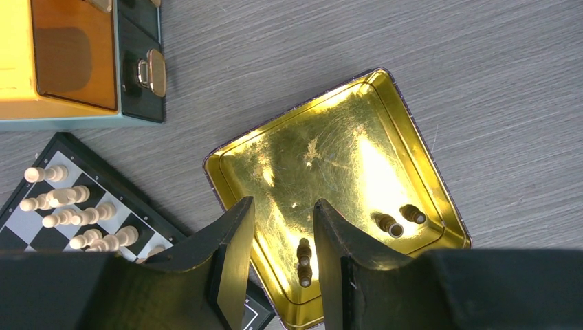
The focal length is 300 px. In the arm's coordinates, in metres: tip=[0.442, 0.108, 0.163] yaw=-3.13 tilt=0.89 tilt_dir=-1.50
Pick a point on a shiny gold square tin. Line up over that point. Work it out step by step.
Shiny gold square tin: at (339, 151)
Going straight down, the gripper lands at: (295, 189)
Offset right in the image ~ 0.042 m
Offset up in the image ~ 0.038 m
Image right, in the arm's axes = (cos(yaw), sin(yaw)) = (cos(-3.13), sin(-3.13)) = (-1.000, -0.012)
Image up, in the arm's axes = (-sin(yaw), cos(yaw)) = (0.012, -1.000)
Move = offset right * image right + offset up * image up = 0.042 * (-1.000, -0.012) + 0.038 * (0.012, -1.000) = (-0.042, -0.039) m
Goal = tip + move = (0.442, 0.108) + (-0.042, -0.039) = (0.400, 0.069) m
Length of the move = sqrt((-0.042)**2 + (-0.039)**2) = 0.057 m
Lined up to begin with (within 0.02 m)? 0.057 >= 0.02, so no
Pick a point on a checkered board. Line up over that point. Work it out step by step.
Checkered board: at (25, 236)
Going straight down, the gripper lands at: (295, 189)
Offset right in the image ~ -0.273 m
Offset up in the image ~ -0.048 m
Image right, in the arm's axes = (cos(yaw), sin(yaw)) = (cos(-3.13), sin(-3.13)) = (-1.000, -0.012)
Image up, in the arm's axes = (-sin(yaw), cos(yaw)) = (0.012, -1.000)
Move = offset right * image right + offset up * image up = -0.273 * (-1.000, -0.012) + (-0.048) * (0.012, -1.000) = (0.272, 0.051) m
Goal = tip + move = (0.442, 0.108) + (0.272, 0.051) = (0.714, 0.159) m
Length of the move = sqrt(0.272**2 + 0.051**2) = 0.277 m
Lined up to begin with (within 0.02 m)? 0.277 >= 0.02, so no
